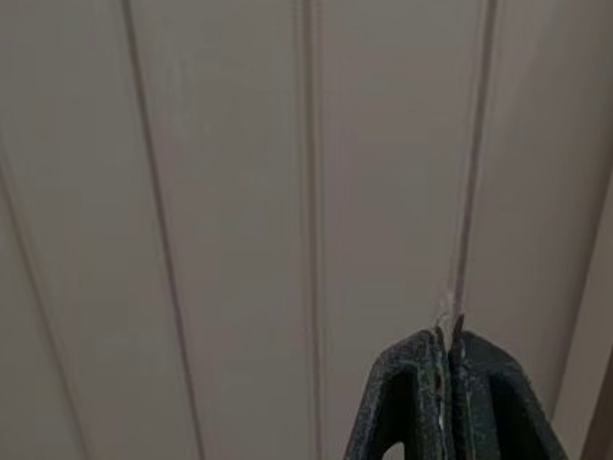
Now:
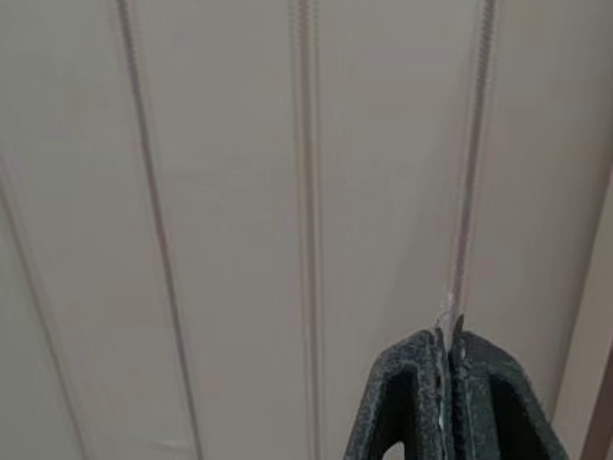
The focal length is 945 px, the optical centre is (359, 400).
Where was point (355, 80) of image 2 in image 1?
[354, 306]
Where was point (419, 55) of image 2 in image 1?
[405, 292]
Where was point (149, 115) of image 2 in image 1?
[186, 325]
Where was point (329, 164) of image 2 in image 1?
[333, 362]
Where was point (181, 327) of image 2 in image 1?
out of view
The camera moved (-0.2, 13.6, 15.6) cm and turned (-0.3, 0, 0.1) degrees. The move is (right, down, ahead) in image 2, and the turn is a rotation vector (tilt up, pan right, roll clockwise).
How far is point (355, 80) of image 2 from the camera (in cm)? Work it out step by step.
Same point in image 1: (354, 306)
Lens distortion: small
Without the rotation = (354, 306) rotated by (0.3, 0, -0.1) degrees = (354, 301)
Parallax in y = 301 - 80 = 221 px
Pixels from centre = 301 - 400 = -99 px
Depth = (focal length * move down - pixels from centre * move ahead) / parallax = (945 * 13.6 - (-99) * 15.6) / 221 = (12852 - (-1544.4)) / 221 = 14396.4 / 221 = 65.1 cm
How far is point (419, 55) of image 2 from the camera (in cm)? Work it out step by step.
Same point in image 1: (405, 292)
Lens distortion: small
Without the rotation = (405, 292) rotated by (0.3, 0, -0.1) degrees = (405, 287)
Parallax in y = 287 - 55 = 232 px
Pixels from centre = 287 - 400 = -113 px
Depth = (focal length * move down - pixels from centre * move ahead) / parallax = (945 * 13.6 - (-113) * 15.6) / 232 = (12852 - (-1762.8)) / 232 = 14614.8 / 232 = 63.0 cm
